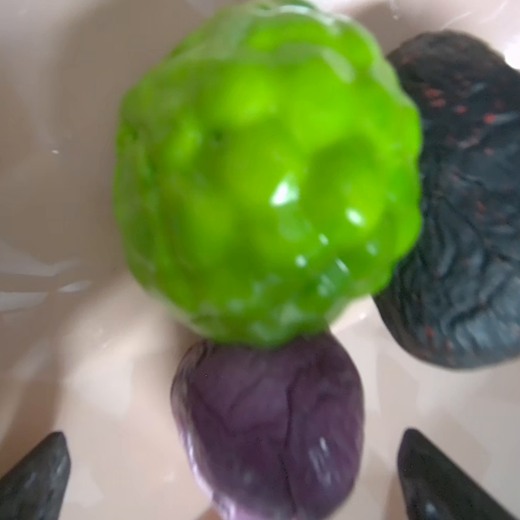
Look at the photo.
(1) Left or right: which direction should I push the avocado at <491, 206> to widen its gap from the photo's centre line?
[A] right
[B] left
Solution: [A]
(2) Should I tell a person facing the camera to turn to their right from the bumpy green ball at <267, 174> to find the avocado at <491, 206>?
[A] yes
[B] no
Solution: [B]
